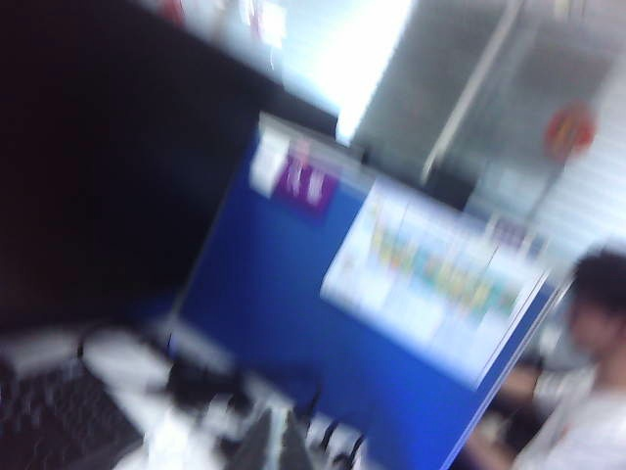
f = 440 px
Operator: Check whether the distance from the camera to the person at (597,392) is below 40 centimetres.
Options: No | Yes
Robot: No
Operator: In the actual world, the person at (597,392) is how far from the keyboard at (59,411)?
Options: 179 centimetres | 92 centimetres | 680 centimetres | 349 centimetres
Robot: 92 centimetres
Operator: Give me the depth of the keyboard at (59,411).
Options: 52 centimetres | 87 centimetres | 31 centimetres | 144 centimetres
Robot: 52 centimetres
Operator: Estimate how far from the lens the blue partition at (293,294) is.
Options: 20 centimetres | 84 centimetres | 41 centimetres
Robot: 84 centimetres
